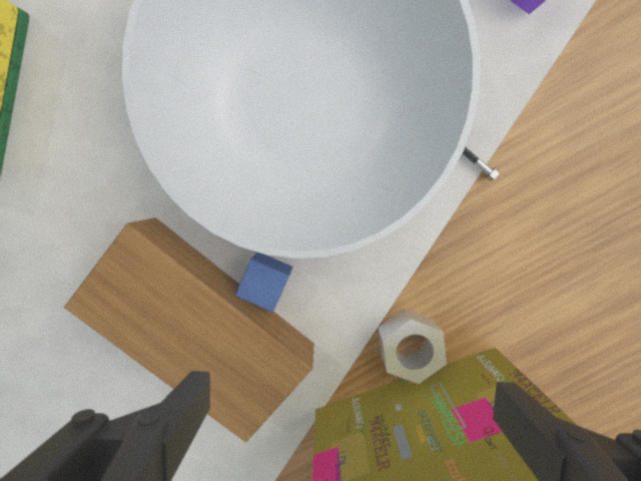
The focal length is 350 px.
what depth is the nut near (418,360) at
No need to be exact.

197 millimetres.

Is point (573,369) in front of the block near (263,281), as seen from the camera?

No.

Tell me the distance from the camera to the bowl near (300,113). No need to be exact.

181 millimetres.

Compute the depth of the bolt near (481,164) in camera coordinates. No need to be exact.

184 millimetres.

What is the distance between the camera and point (100,184)? No need to be exact.

192 millimetres.

Is point (367,2) in front of point (640,333), as seen from the camera?

Yes.

What is the distance between the camera and point (6,233)? No need to be exact.

197 millimetres.

